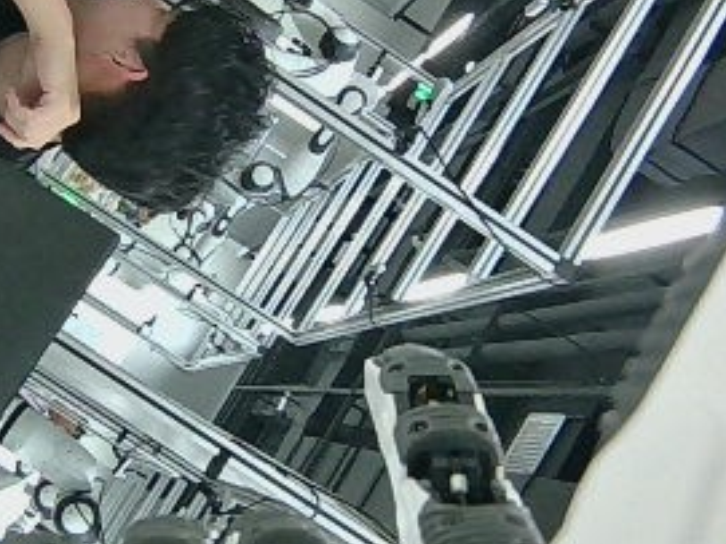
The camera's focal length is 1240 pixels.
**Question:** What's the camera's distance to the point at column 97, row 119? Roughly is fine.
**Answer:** 4 feet

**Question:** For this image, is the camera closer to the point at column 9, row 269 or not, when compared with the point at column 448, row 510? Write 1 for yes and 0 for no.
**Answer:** 0

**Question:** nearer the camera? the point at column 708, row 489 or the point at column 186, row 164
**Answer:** The point at column 708, row 489

